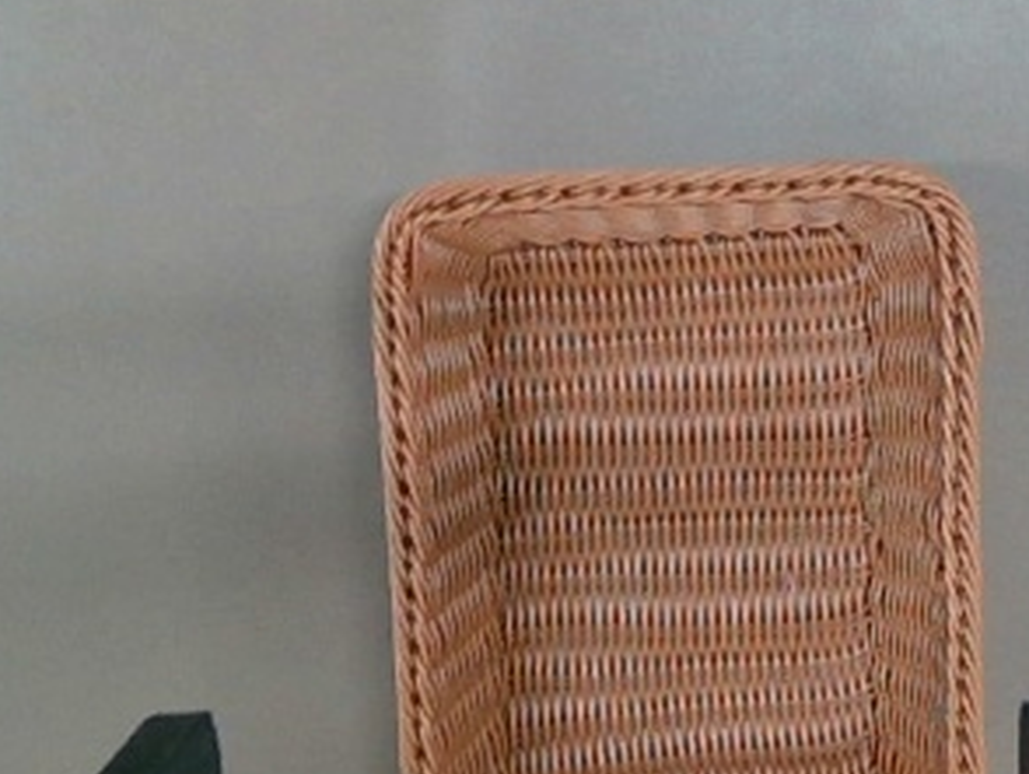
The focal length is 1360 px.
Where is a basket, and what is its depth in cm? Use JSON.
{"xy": [677, 397], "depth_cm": 60.1}
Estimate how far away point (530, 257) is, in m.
0.595
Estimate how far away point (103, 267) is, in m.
0.598
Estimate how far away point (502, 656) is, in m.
0.612
